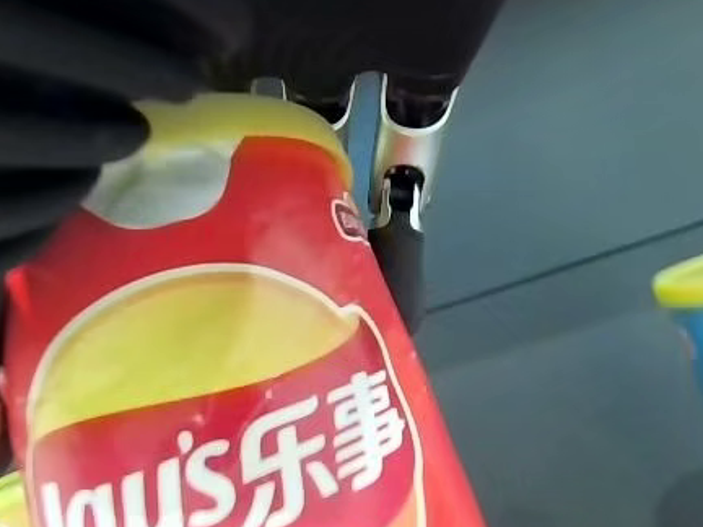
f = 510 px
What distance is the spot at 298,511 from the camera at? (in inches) about 3 in
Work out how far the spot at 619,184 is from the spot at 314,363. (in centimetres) about 29 cm
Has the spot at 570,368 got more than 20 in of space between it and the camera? no
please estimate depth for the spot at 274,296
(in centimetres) about 7 cm
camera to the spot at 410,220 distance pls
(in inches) about 5 in
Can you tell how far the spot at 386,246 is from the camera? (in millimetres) about 133 mm
